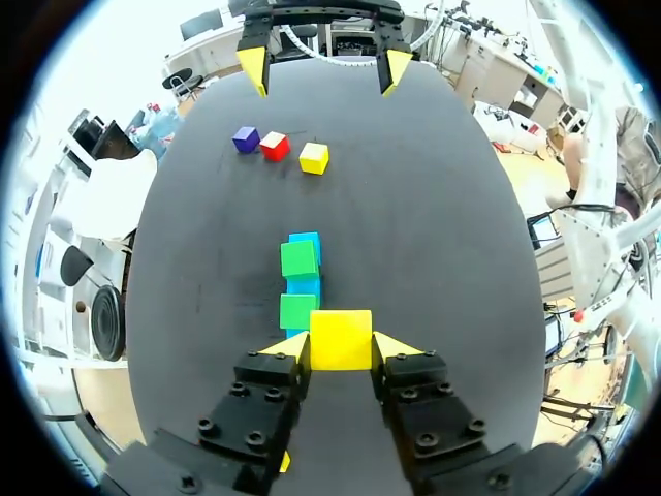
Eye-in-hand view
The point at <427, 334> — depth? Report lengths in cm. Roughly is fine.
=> 22 cm
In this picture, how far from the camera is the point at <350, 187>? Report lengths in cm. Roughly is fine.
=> 28 cm
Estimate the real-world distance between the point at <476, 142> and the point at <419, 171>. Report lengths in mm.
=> 173 mm
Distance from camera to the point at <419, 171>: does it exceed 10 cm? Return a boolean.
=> True
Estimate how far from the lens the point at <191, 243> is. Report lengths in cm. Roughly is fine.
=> 26 cm
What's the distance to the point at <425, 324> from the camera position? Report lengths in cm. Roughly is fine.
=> 23 cm
